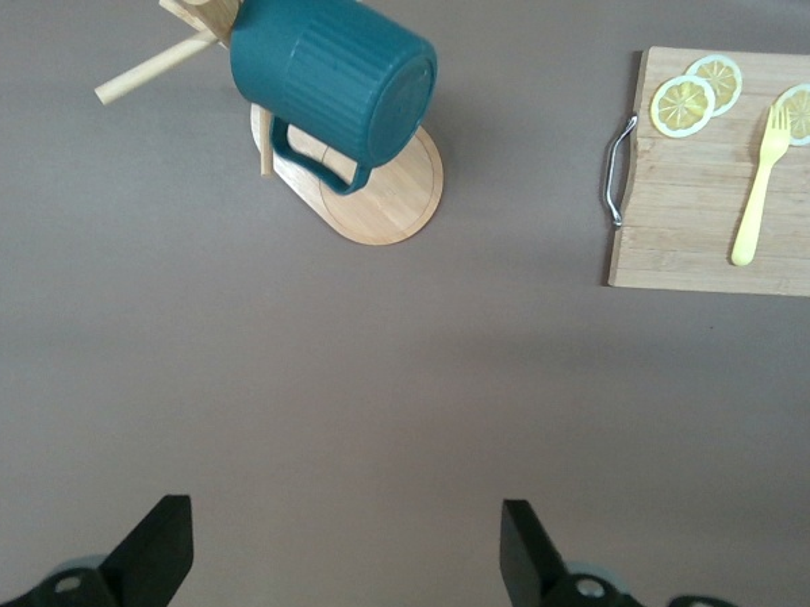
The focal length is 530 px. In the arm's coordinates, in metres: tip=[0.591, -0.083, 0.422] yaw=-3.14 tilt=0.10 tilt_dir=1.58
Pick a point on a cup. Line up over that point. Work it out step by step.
Cup: pixel (337, 70)
Spot straight below the gripper: (371, 314)
Error right in the picture: about -0.010 m
Error up in the picture: about 0.176 m
Picture right, in the arm's axes = (cos(yaw), sin(yaw)) = (cos(-3.14), sin(-3.14)) = (-1.000, -0.002)
Picture up, in the arm's axes = (-sin(yaw), cos(yaw)) = (0.002, -1.000)
Move = error right * picture right + error up * picture up = -0.010 * (-1.000, -0.002) + 0.176 * (0.002, -1.000) = (0.010, -0.176) m
Target = tip + move = (0.591, -0.083) + (0.010, -0.176) = (0.601, -0.259) m
Distance to move = sqrt(0.010^2 + (-0.176)^2) = 0.176 m
Lined up before the move (within 0.02 m)? 0.176 >= 0.02, so no
